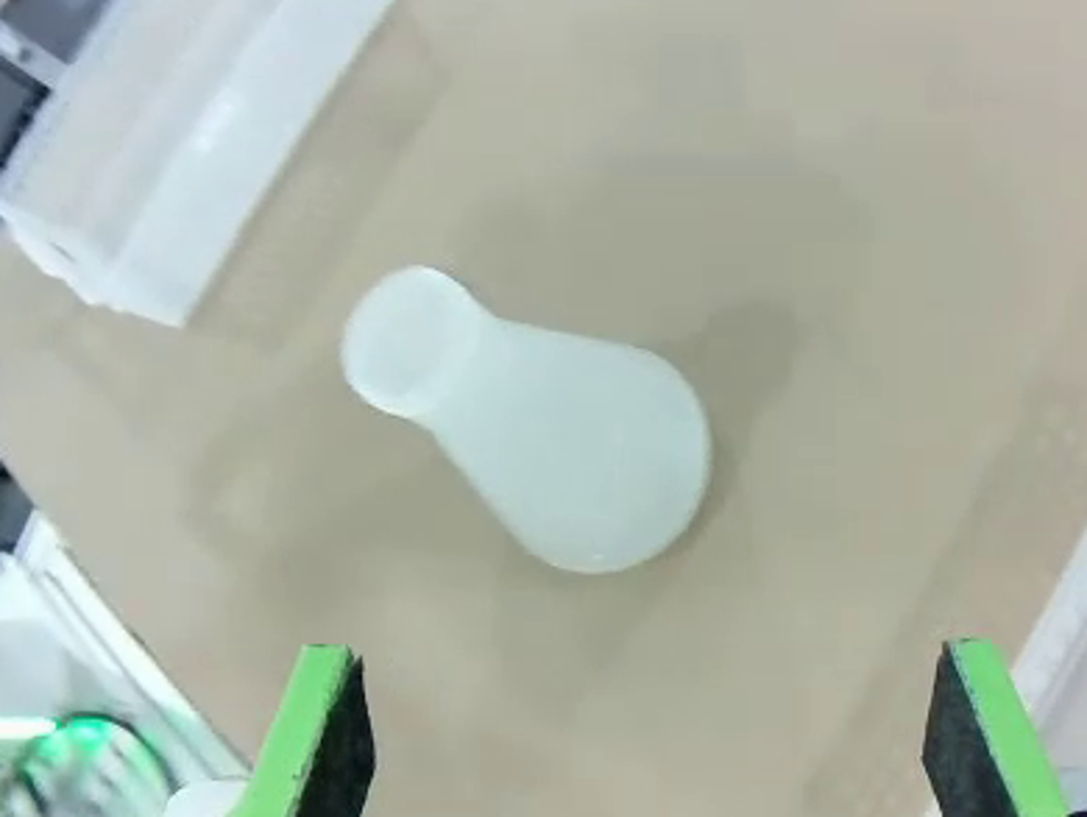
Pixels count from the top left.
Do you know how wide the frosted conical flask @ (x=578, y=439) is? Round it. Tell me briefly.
It's about 7 centimeters across.

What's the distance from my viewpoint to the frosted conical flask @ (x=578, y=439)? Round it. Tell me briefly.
I'd say 37 centimeters.

